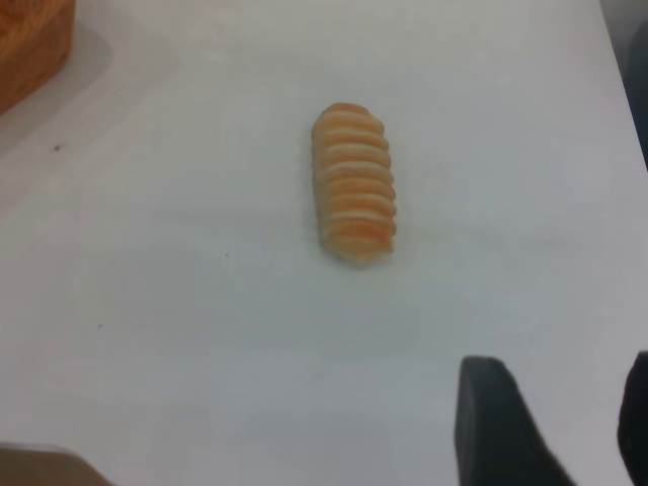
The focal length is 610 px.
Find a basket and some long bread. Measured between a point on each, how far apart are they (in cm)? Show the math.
Basket: at (30, 45), depth ≈ 47.8 cm
Long bread: at (355, 183), depth ≈ 46.1 cm
Gap in the image plane ≈ 27.1 cm
Depth gap = 47.8 - 46.1 = 1.7 cm
Distance = √(gap in the image plane² + depth gap²) = √(27.1² + 1.7²) = 27.2 cm
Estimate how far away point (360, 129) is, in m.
0.49
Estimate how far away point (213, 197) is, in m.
0.50
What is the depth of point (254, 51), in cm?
58.5
